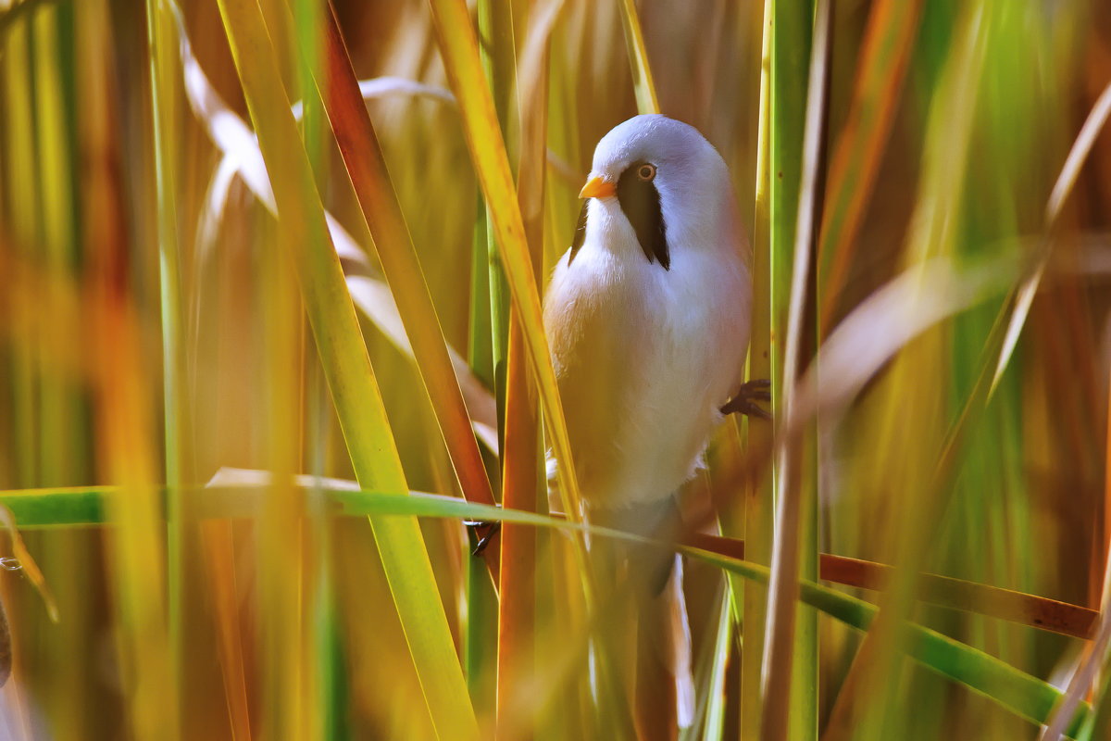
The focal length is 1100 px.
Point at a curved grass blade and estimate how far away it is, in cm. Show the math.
Pixel: (341, 239)
Edge pixels: (171, 6), (494, 449)
Apparent span = sqrt((494 - 171)^2 + (449 - 6)^2) = 548 px
Real span: about 11.5 cm
Distance = focal length * real span / apparent span = 1100 * 11.5 / 548 = 23.1 cm
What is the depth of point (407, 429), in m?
0.231
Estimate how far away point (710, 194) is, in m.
0.222
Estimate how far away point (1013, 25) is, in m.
0.217
